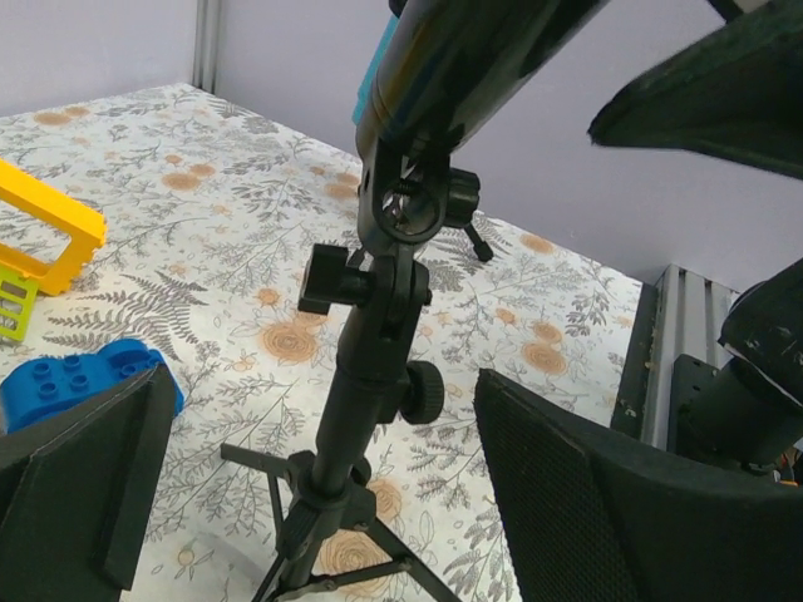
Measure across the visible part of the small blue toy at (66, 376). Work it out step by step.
Real size ≈ 8.4 cm
Edges: (0, 406), (142, 343)
Apparent size = sqrt((142 - 0)^2 + (406 - 343)^2) = 155 px
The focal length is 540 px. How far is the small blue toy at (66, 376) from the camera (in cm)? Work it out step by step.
Depth = focal length * real size / apparent size = 540 * 8.4 / 155 = 29.3 cm
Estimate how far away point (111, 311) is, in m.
0.40
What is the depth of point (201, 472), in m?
0.31
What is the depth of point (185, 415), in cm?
34.0
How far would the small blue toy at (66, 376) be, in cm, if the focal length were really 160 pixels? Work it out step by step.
Depth = focal length * real size / apparent size = 160 * 8.4 / 155 = 8.7 cm
